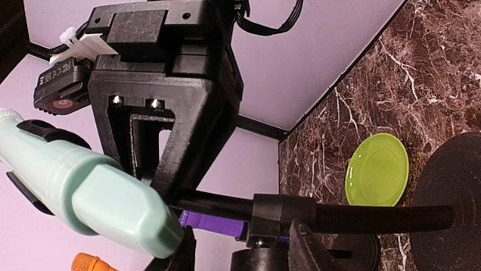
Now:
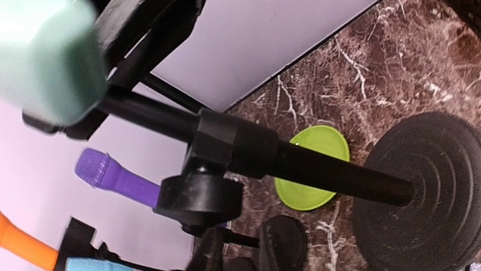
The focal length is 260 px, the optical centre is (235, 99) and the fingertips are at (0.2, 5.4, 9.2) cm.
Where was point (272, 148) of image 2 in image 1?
[312, 217]
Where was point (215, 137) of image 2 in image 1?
[266, 217]
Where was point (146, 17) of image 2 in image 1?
[195, 146]
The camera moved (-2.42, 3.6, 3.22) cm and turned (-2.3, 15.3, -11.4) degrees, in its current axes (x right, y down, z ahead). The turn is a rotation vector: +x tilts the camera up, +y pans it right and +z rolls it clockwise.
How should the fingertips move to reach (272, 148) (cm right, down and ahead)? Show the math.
Match in image 1: (312, 217)
Lens distortion: large, but it mostly cancels out here
Corrected for the turn = (312, 217) rotated by (2.3, -15.3, 11.4) degrees = (218, 207)
Parallax in y = 207 − 148 = 59 px
Pixels from centre = 207 − 99 = 108 px
Depth = (focal length × move down − pixels from centre × move ahead) / parallax = (260 × 3.6 − 108 × 3.22) / 59 = (936 − 347.76) / 59 = 588.24 / 59 = 10.0 cm
Right of the camera = (x − centre x) × depth / focal length = (272 − 235) × 10.0 / 260 = 1.4 cm
Down from the camera = (y − centre y) × depth / focal length = (148 − 99) × 10.0 / 260 = 1.9 cm
Offset = (right, down, depth) − fingertips = (1.4, 1.9, 10.0) − (0.2, 5.4, 9.2) = (1.2, -3.5, 0.8) cm
Between the fingers? no
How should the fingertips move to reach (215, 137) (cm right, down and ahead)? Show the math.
Match in image 1: (266, 217)
Lens distortion: too large to triangulate
Estimated depth ≈ 8.9 cm
Right of the camera = (x − centre x) × depth / focal length = (215 − 235) × 8.9 / 260 = -0.7 cm
Down from the camera = (y − centre y) × depth / focal length = (137 − 99) × 8.9 / 260 = 1.3 cm
Offset = (right, down, depth) − fingertips = (-0.7, 1.3, 8.9) − (0.2, 5.4, 9.2) = (-0.9, -4.1, -0.3) cm
Between the fingers? no
